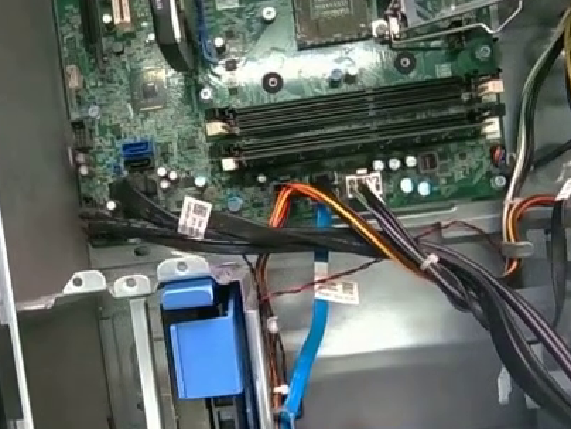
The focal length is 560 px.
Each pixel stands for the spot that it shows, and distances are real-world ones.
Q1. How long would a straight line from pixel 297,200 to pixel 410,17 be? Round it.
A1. Somewhere around 5 inches.

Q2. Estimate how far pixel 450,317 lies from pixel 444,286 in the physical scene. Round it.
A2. Close to 3 inches.

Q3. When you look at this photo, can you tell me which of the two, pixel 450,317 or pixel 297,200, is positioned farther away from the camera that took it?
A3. Pixel 450,317 is farther.

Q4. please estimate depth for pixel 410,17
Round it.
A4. Estimated at 13 inches.

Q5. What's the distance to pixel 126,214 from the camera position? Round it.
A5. It's roughly 12 inches from the lens.

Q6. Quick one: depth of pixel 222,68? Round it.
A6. That's 13 inches.

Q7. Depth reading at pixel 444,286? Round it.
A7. Estimated at 11 inches.

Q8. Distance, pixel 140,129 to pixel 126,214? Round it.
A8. ~2 inches

